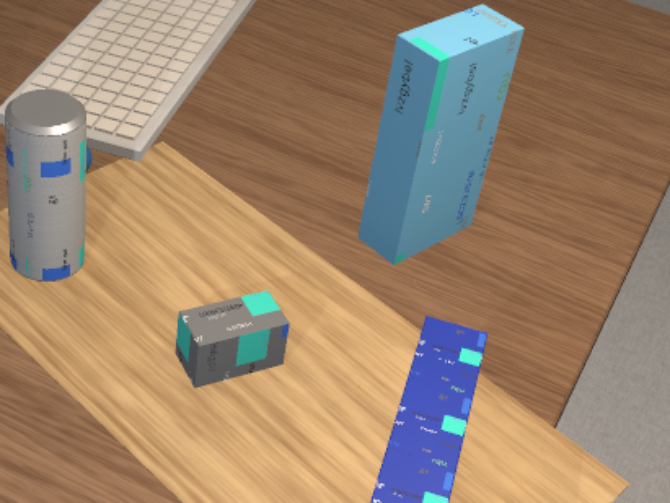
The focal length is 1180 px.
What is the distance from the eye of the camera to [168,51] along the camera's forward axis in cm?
106.8

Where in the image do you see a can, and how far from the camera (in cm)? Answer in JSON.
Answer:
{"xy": [46, 183], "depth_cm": 77.4}

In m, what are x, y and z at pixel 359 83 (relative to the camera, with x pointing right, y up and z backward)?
(0.023, 0.158, -1.104)

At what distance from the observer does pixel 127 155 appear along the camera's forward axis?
956mm

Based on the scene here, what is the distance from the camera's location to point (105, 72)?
102.6cm

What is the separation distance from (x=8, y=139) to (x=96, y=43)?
1.049 ft

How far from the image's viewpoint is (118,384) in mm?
770

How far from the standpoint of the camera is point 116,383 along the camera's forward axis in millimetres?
771

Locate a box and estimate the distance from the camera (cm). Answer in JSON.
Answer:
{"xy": [413, 490], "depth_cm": 62.2}

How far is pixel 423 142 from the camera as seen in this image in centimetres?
83.3

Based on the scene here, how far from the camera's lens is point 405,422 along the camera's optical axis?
65.8 centimetres

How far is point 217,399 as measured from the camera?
0.773 meters

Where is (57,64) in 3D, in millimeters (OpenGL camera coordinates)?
(-245, 165, -1026)
